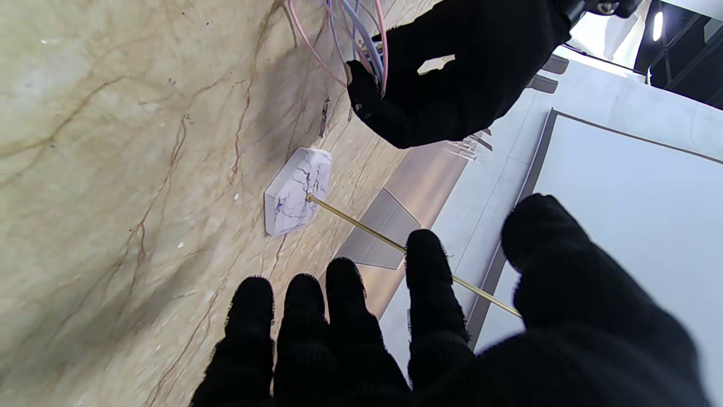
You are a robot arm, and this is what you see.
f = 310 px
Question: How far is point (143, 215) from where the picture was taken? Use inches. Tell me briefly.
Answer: Seen from the camera, point (143, 215) lies at a depth of 6.6 inches.

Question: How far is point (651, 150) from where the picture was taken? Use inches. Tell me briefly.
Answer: Seen from the camera, point (651, 150) lies at a depth of 35.8 inches.

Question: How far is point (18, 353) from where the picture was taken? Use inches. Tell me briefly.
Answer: Seen from the camera, point (18, 353) lies at a depth of 5.6 inches.

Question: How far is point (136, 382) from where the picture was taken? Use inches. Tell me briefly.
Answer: Seen from the camera, point (136, 382) lies at a depth of 9.1 inches.

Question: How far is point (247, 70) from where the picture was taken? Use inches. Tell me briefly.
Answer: Seen from the camera, point (247, 70) lies at a depth of 7.3 inches.

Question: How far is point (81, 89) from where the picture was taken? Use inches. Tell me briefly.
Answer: Seen from the camera, point (81, 89) lies at a depth of 4.6 inches.

